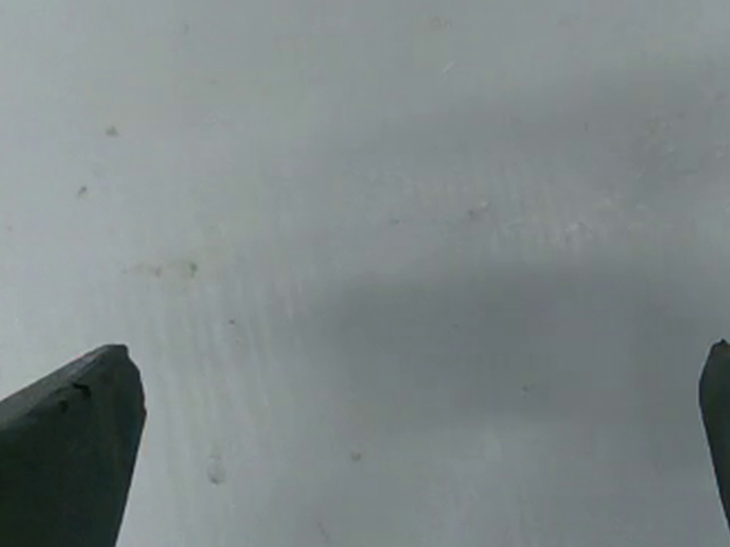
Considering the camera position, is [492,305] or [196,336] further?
[196,336]

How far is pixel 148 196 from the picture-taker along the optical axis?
23.8cm

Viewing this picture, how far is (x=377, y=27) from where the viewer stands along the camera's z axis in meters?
0.221

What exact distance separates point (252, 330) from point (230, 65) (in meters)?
0.063

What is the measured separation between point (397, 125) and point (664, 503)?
10.3cm

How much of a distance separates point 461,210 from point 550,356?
0.126 ft

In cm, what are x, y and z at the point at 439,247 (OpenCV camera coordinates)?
(1.7, -0.6, 21.8)

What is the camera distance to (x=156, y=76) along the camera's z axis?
0.237 metres

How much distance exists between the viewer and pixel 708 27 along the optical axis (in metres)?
0.200

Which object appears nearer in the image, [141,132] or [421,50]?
[421,50]

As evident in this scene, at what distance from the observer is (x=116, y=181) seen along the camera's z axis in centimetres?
24.0

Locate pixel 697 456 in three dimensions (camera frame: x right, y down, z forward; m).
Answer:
(0.072, 0.039, 0.202)

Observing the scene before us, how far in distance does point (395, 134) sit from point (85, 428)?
0.375ft

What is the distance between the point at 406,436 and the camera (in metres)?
0.220

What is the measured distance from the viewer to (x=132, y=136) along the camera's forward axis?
23.9cm

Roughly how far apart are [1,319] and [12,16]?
0.251 ft

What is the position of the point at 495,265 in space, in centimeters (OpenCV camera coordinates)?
(2.9, -0.2, 21.4)

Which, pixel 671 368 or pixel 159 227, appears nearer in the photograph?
pixel 671 368

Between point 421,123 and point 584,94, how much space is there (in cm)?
3.7

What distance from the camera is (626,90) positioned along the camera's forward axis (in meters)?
0.205

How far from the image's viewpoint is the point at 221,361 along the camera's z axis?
0.233 metres
